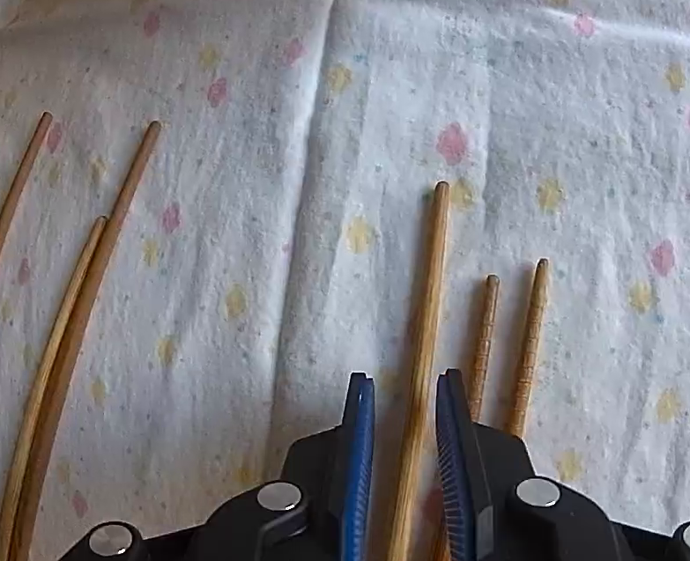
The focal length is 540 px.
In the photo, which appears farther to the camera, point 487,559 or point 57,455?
point 57,455

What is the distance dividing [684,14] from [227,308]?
0.164 m

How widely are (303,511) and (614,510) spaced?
0.094 metres

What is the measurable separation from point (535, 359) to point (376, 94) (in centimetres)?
8.4

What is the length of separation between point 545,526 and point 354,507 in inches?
1.17

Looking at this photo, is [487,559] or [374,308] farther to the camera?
[374,308]

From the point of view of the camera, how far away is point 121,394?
16.0cm

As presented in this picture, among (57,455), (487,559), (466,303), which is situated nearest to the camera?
(487,559)

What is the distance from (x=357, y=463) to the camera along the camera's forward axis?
92 millimetres

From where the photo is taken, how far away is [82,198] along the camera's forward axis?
0.555 ft

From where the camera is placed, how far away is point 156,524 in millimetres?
154

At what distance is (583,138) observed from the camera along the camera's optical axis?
0.436ft

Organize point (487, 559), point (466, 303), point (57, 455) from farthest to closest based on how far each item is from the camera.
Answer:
point (57, 455), point (466, 303), point (487, 559)

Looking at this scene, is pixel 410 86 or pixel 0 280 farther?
pixel 0 280

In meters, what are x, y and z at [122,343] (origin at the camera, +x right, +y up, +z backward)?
(-0.070, -0.020, -0.161)

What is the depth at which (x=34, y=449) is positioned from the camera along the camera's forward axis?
16.7 cm

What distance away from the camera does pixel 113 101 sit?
0.557ft

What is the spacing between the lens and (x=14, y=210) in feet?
0.583

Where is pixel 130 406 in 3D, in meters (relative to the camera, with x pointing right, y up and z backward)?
(-0.068, -0.039, -0.158)

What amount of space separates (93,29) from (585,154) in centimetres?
17.8

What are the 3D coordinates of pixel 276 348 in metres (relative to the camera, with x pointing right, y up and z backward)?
(-0.019, -0.019, -0.148)

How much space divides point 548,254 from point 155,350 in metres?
0.116

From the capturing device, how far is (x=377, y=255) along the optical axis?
5.68 inches
